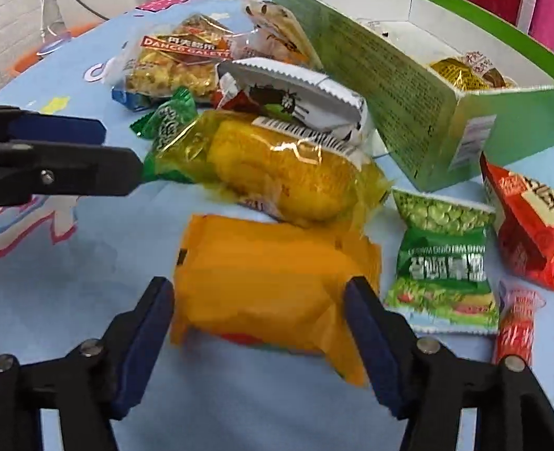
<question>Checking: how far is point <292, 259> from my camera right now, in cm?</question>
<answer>12.2 centimetres</answer>
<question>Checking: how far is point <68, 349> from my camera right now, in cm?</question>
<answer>12.3 centimetres</answer>
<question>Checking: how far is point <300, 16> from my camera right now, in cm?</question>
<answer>22.7 centimetres</answer>
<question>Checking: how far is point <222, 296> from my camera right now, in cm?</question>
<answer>11.5 centimetres</answer>
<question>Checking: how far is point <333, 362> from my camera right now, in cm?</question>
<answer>10.8 centimetres</answer>
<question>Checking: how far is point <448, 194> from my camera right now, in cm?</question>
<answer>16.7 centimetres</answer>
